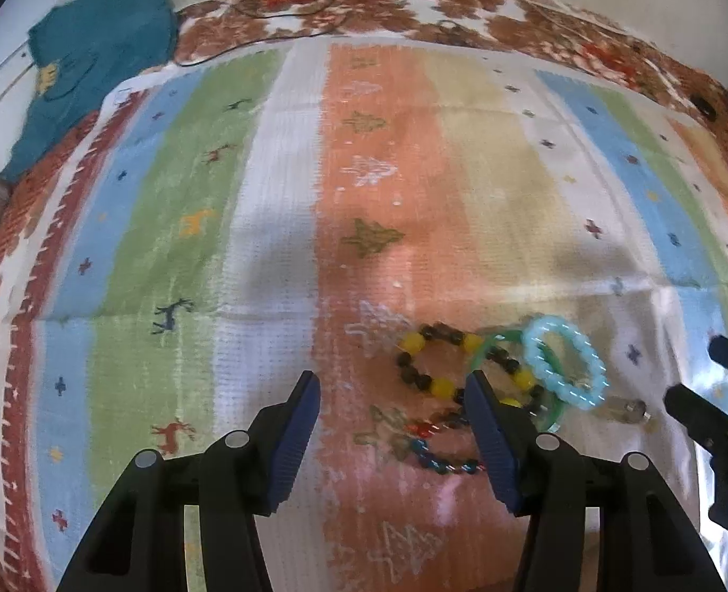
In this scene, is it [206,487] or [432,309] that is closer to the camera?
[206,487]

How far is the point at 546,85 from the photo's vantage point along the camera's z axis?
350 millimetres

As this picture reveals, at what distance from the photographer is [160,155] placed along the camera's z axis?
0.277m

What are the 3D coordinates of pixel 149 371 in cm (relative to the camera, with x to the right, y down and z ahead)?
(-14.7, 5.0, 18.3)

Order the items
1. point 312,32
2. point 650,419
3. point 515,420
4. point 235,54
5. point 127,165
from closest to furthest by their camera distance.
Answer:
point 515,420
point 650,419
point 127,165
point 235,54
point 312,32

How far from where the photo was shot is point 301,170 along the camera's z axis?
254 mm

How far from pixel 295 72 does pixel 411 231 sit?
278 millimetres

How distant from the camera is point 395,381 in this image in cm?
18.7

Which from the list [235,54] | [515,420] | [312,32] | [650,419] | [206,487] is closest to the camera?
[206,487]

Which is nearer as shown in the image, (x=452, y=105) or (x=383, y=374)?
(x=383, y=374)

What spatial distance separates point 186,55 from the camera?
1.298 feet

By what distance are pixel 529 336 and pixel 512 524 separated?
121 mm

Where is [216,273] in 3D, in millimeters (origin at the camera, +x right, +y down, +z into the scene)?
(-104, -15, 212)

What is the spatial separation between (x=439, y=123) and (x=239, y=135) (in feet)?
0.652

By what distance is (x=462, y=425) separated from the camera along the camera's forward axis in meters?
0.175

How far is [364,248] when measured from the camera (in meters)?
0.224

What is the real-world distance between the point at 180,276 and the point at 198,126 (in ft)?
0.642

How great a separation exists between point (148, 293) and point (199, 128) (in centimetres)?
19.9

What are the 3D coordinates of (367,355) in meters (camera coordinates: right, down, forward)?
(0.002, 0.036, 0.193)

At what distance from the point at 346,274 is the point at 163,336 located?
135 millimetres

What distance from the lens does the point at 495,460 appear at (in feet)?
0.238

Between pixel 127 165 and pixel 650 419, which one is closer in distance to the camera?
pixel 650 419

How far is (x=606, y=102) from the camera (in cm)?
35.4
